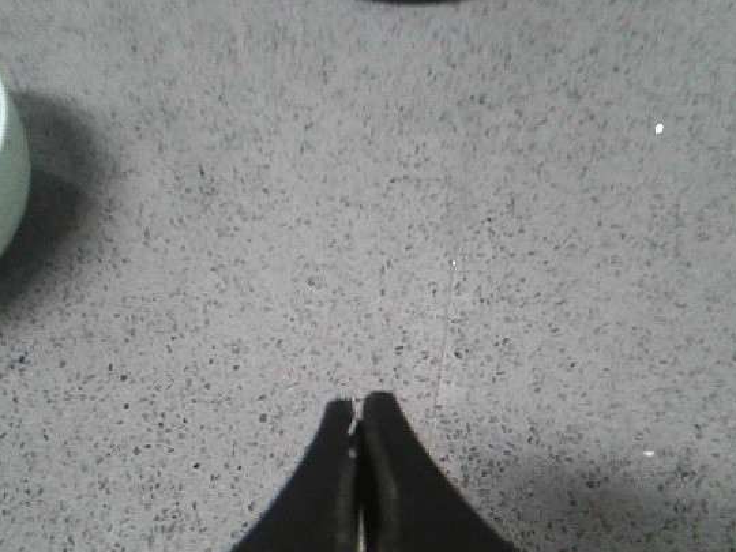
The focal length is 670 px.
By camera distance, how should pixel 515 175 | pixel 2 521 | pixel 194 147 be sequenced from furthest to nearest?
pixel 194 147 > pixel 515 175 > pixel 2 521

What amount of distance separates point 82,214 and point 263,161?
8.3 cm

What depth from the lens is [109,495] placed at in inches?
9.36

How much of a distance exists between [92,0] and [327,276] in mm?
221

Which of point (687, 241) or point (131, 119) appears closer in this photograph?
point (687, 241)

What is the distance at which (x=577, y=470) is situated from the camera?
0.745ft

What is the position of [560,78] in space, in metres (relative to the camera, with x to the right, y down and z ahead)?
(0.088, -0.090, 0.307)

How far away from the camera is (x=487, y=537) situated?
0.240 feet

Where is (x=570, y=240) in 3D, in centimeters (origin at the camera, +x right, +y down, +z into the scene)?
(8.0, -1.4, 26.8)

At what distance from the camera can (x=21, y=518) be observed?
0.237m

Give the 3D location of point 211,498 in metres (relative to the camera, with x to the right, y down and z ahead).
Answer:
(-0.054, 0.077, 0.234)

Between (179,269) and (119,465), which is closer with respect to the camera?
(119,465)

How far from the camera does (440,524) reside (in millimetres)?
75

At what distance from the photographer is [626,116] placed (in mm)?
294

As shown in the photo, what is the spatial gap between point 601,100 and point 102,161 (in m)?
0.228

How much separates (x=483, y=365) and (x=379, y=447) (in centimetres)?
15.9

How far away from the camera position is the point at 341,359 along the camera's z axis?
9.96 inches

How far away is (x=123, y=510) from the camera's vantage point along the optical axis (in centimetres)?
23.5

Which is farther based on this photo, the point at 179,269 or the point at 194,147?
the point at 194,147

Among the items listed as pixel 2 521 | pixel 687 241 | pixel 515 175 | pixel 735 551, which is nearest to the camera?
pixel 735 551

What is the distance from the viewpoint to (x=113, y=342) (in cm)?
26.5

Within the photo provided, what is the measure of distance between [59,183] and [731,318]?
0.284 meters

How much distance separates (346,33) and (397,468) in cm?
28.5
